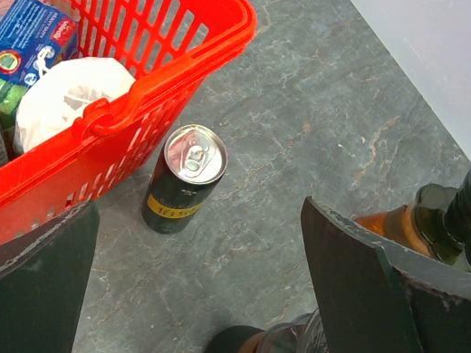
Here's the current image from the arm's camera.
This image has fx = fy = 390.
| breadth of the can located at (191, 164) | 5 cm |
